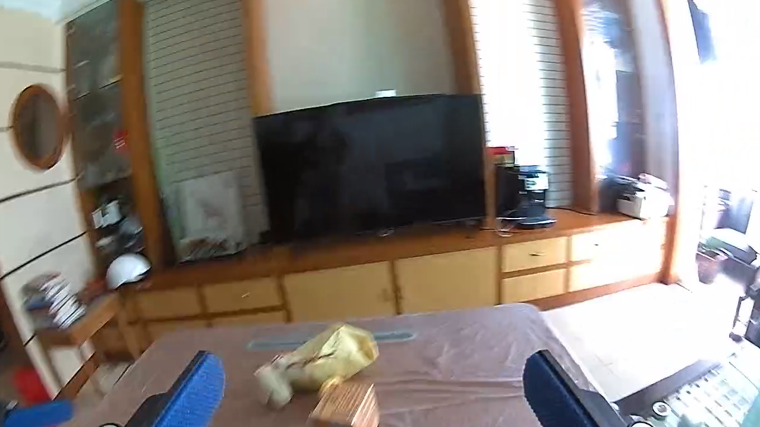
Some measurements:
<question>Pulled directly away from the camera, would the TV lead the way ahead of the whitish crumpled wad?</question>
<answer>Yes</answer>
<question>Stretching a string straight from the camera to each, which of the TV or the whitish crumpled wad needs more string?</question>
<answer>The TV</answer>
